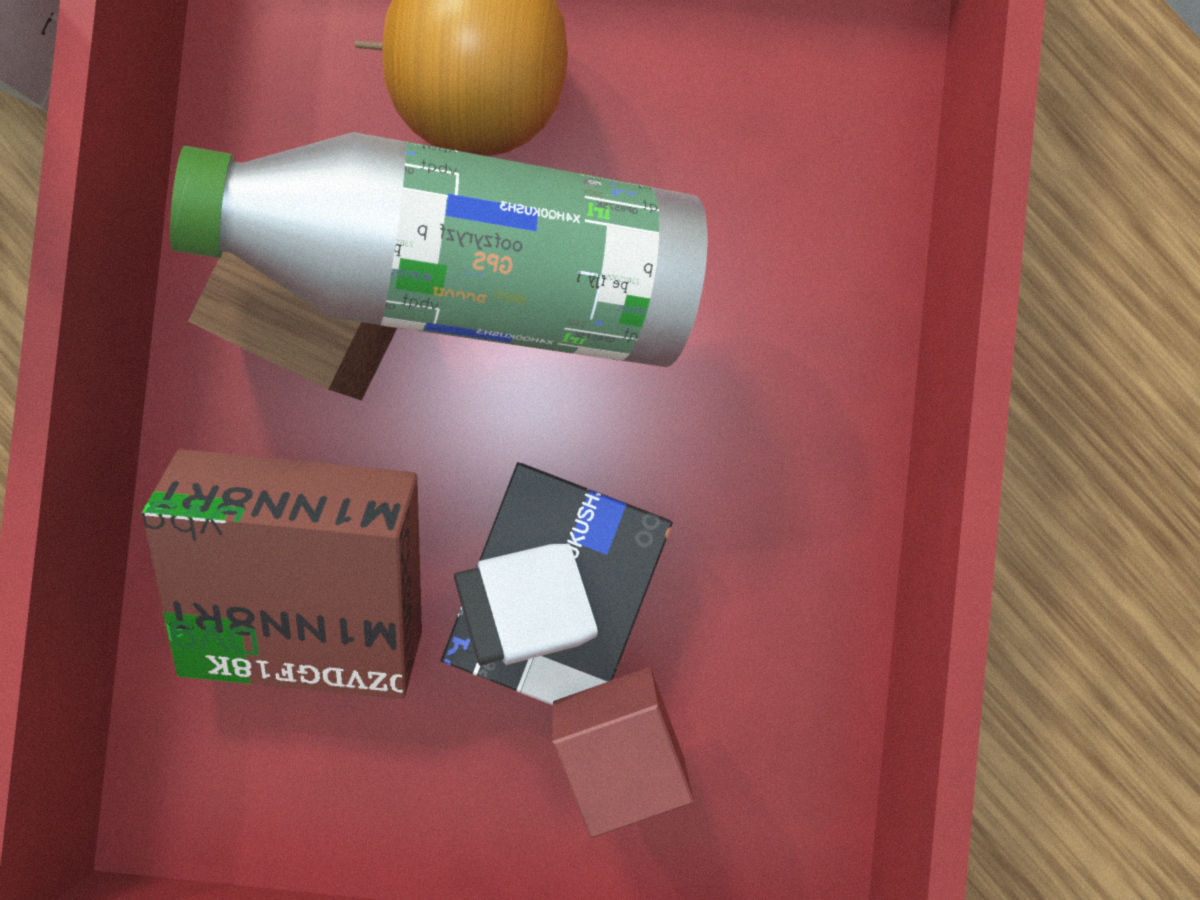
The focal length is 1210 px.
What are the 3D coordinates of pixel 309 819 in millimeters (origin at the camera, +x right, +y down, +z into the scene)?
(-105, 133, 435)

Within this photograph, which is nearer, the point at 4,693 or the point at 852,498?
the point at 4,693

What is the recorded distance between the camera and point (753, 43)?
1.449ft

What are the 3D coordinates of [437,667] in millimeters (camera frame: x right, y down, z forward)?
(-59, 78, 436)

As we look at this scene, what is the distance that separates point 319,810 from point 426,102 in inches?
9.84

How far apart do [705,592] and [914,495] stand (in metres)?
0.081

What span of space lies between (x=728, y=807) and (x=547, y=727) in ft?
0.233

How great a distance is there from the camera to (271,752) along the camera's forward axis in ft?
1.431

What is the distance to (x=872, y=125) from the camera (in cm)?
44.0

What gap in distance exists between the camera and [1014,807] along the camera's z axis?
43.6 centimetres

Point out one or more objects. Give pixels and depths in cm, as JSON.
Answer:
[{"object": "box", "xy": [288, 572], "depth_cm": 37.8}, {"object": "bottle", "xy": [456, 243], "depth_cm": 33.9}]

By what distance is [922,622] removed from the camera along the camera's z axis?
0.397 meters

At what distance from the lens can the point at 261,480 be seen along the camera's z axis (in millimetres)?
383

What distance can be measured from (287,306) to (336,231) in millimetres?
64

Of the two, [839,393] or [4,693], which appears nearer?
[4,693]

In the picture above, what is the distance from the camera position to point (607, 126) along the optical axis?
44.1 cm

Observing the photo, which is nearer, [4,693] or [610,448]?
[4,693]

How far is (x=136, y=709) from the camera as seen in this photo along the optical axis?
437 millimetres
